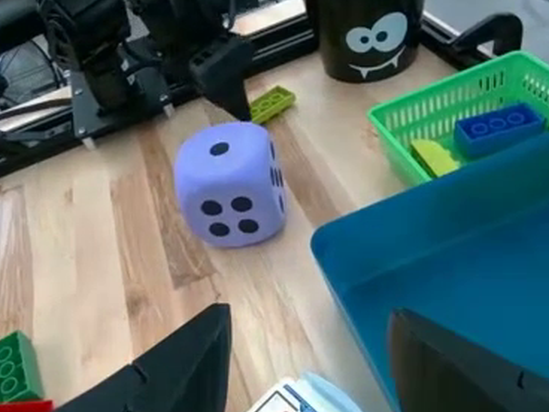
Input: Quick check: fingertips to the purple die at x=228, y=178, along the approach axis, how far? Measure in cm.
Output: 27.1 centimeters
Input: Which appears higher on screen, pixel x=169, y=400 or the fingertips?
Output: the fingertips
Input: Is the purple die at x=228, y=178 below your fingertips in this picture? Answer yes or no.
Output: no
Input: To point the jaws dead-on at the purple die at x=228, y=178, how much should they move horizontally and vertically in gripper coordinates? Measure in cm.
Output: left 3.8 centimeters and down 2.9 centimeters
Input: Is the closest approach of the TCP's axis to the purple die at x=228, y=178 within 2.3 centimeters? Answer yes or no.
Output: no
